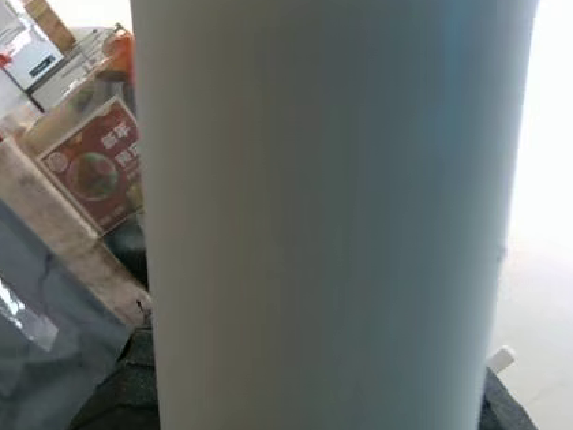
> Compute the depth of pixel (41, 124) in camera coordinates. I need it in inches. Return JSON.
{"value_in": 39.6}
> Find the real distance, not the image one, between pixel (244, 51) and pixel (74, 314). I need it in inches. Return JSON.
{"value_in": 24.4}
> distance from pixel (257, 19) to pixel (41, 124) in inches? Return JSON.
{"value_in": 42.1}
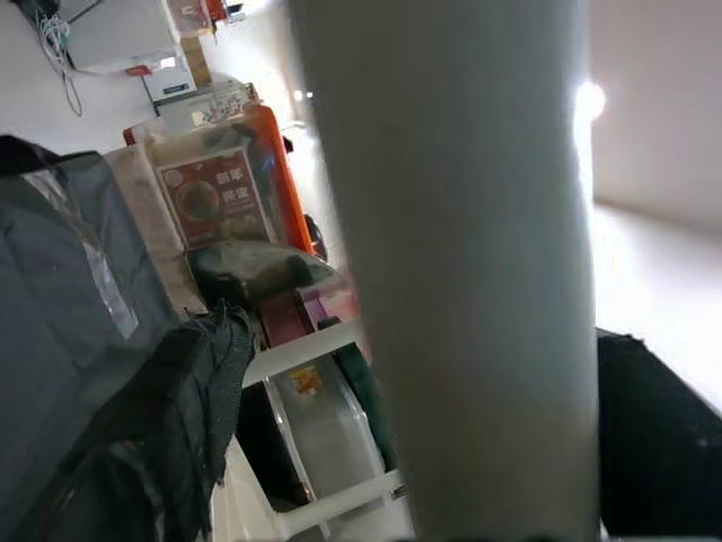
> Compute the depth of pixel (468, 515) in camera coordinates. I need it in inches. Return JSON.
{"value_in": 2.5}
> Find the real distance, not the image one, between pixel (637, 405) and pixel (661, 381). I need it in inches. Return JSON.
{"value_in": 0.2}
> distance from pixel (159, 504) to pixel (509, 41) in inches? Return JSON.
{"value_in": 2.9}
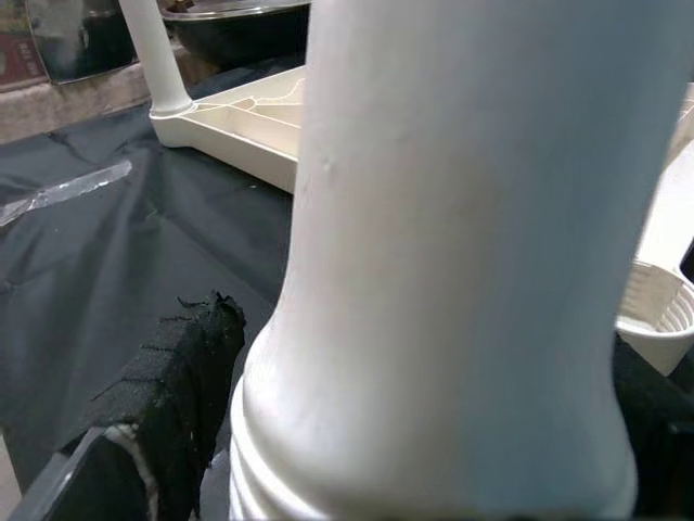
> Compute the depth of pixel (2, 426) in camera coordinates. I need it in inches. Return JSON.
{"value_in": 9.1}
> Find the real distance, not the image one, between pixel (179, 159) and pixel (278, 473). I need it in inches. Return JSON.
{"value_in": 19.0}
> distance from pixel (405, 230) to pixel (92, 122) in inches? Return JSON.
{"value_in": 28.1}
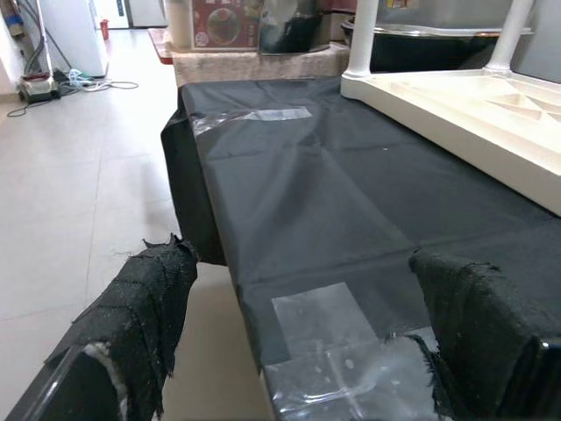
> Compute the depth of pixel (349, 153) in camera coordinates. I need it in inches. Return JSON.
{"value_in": 18.1}
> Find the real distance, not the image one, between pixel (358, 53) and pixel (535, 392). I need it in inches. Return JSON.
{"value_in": 26.3}
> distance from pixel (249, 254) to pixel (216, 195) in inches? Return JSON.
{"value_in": 4.1}
